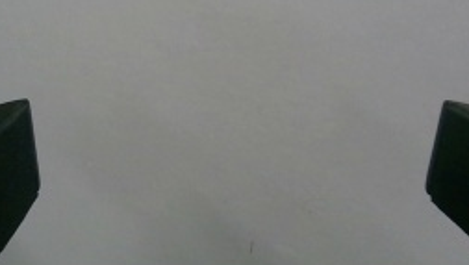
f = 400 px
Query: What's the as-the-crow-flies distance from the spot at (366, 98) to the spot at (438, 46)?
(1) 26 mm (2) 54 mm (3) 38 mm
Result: 2
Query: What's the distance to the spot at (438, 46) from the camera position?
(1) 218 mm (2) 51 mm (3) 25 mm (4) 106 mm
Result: 1
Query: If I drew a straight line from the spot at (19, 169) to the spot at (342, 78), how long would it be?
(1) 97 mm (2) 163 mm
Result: 2
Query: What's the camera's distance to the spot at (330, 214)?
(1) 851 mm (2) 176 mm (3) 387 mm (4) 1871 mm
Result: 2
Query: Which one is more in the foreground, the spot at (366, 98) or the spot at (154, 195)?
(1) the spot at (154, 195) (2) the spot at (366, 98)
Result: 1
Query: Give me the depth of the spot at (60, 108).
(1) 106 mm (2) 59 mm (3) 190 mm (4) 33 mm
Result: 3
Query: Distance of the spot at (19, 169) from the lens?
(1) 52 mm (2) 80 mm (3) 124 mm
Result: 2
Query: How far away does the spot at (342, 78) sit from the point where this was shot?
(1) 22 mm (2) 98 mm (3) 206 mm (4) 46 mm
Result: 3
